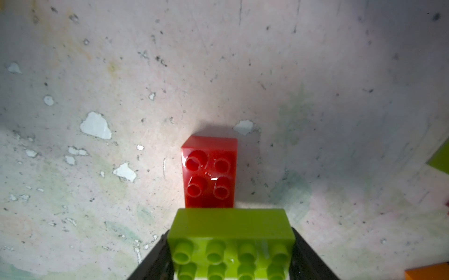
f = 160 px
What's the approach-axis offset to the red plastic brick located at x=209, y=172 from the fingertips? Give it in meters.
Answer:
0.007 meters
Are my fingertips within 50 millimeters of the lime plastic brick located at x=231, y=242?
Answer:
Yep
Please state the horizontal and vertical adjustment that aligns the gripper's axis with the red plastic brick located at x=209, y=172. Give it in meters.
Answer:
0.010 meters to the left and 0.038 meters up
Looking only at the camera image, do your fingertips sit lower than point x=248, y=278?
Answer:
Nope
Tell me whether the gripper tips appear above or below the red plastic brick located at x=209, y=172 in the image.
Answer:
Below
